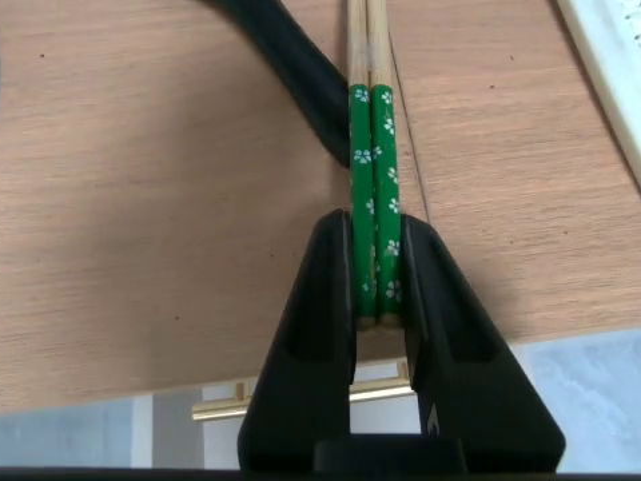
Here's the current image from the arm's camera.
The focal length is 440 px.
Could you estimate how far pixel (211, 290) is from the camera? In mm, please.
150 millimeters.

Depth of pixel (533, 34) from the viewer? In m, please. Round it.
0.18 meters.

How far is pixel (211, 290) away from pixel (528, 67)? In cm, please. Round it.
15 centimeters.

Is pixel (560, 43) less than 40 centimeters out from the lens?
Yep.

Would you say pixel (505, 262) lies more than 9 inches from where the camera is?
Nope.

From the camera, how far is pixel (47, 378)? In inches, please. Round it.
6 inches.

